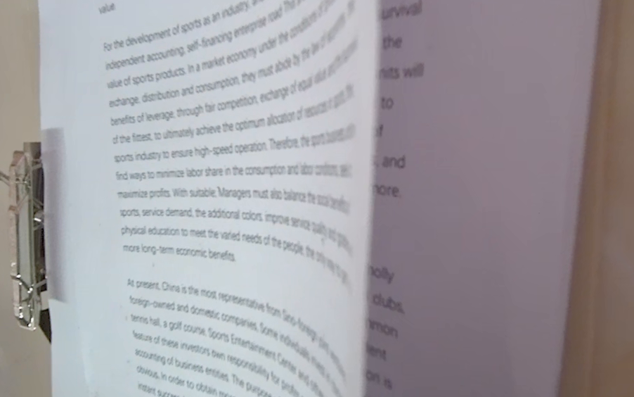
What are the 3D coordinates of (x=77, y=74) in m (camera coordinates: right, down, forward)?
(-0.098, -0.048, 0.198)

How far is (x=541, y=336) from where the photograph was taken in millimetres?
95

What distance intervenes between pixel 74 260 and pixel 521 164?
0.189 meters

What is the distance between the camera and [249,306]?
149mm

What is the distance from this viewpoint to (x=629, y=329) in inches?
3.37

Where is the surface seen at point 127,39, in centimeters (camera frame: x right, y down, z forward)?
(-6.9, -5.5, 17.5)

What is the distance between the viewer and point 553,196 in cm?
9.0

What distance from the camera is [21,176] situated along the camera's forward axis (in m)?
0.210

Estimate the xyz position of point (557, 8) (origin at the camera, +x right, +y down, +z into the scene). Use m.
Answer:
(0.046, -0.033, 0.085)

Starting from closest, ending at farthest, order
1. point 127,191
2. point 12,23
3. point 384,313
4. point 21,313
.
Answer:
1. point 384,313
2. point 127,191
3. point 21,313
4. point 12,23

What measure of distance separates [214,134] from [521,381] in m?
0.107

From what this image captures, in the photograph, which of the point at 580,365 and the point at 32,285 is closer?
the point at 580,365

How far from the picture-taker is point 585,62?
8.4 cm

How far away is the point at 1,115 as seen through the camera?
269mm

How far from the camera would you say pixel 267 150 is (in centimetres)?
13.7

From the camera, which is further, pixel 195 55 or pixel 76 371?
pixel 76 371

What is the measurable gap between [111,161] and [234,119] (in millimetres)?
70

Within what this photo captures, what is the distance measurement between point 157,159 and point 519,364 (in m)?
0.130

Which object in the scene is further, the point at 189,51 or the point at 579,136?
the point at 189,51

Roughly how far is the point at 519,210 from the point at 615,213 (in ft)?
0.056

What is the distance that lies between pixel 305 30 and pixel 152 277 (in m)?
0.105

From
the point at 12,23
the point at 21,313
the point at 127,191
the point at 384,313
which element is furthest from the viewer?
the point at 12,23

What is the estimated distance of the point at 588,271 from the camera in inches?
3.48
